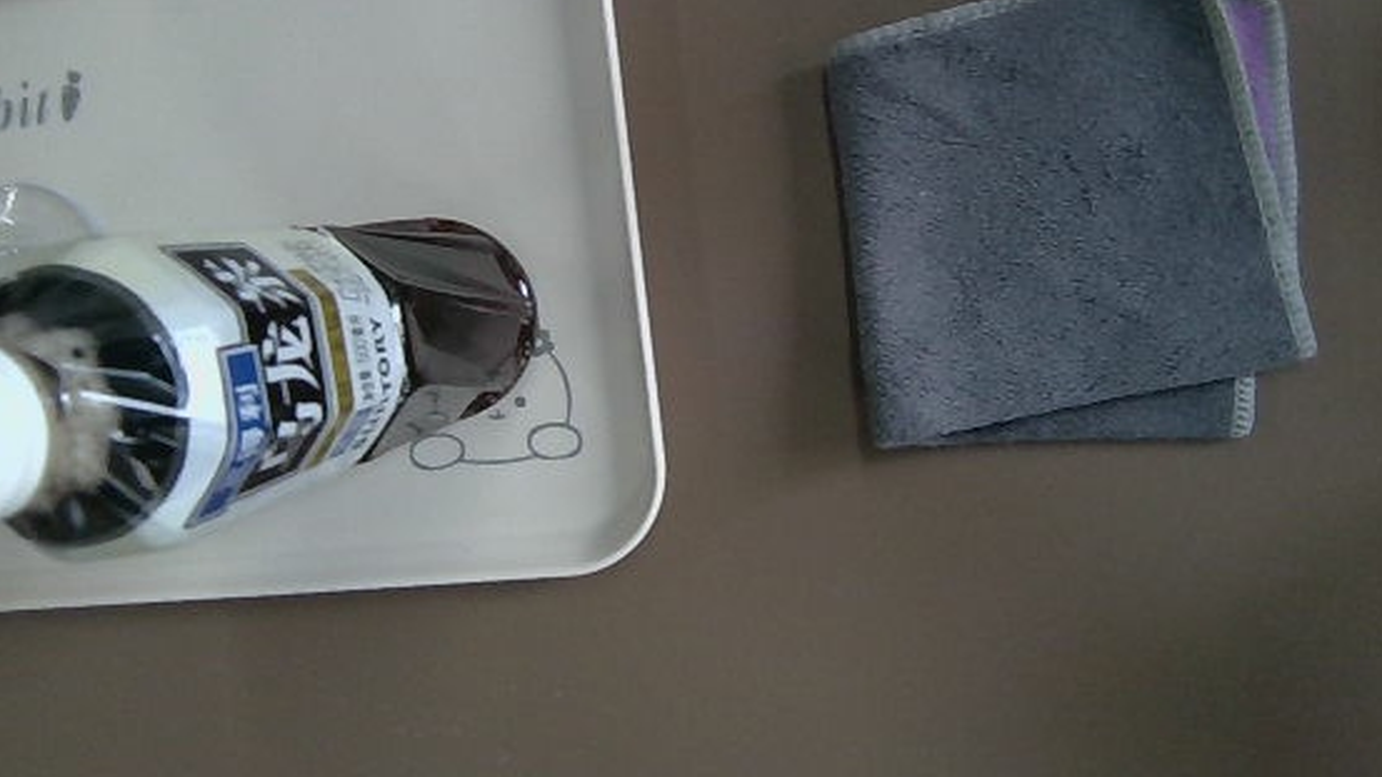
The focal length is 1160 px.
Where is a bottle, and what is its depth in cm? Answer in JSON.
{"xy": [131, 393], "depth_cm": 20.5}
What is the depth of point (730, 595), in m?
0.375
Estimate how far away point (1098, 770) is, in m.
0.360
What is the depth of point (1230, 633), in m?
0.350
